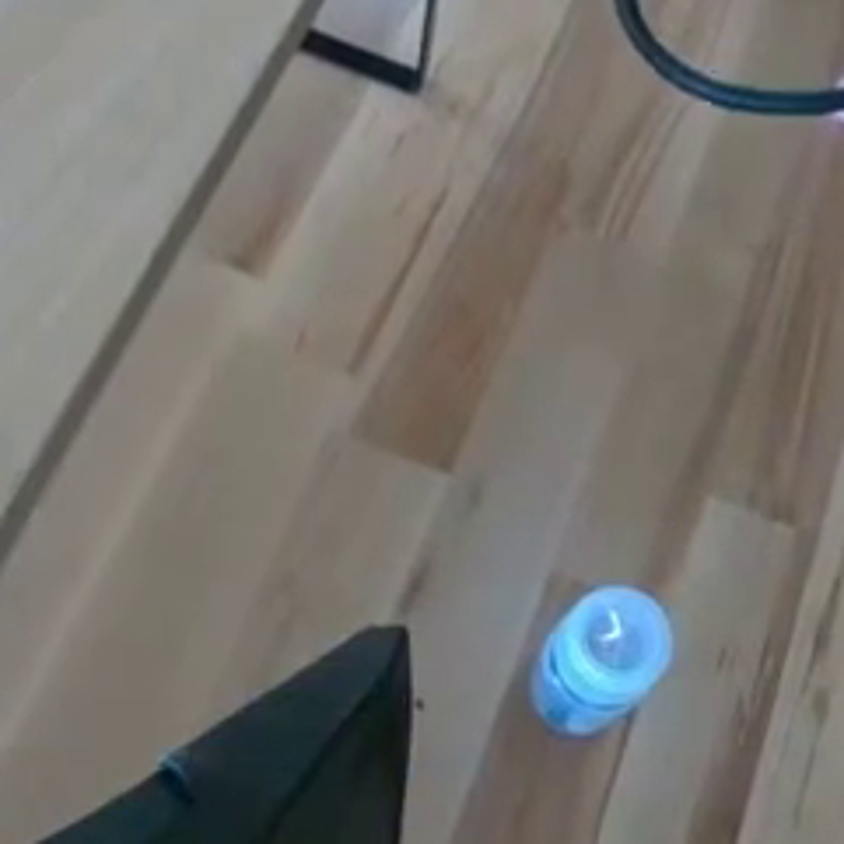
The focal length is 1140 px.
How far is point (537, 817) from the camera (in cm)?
36.0
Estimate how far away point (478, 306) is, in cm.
42.4
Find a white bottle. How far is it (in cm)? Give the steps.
Pixel: (607, 649)
Opposite edges: (561, 623), (638, 699)
Size in the image = √((638 − 561)² + (699 − 623)²) = 108 px
Actual size ≈ 3.1 cm
Distance from the camera = focal length × actual size / size in the image = 1140 × 3.1 / 108 = 32.7 cm
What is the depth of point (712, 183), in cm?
46.5
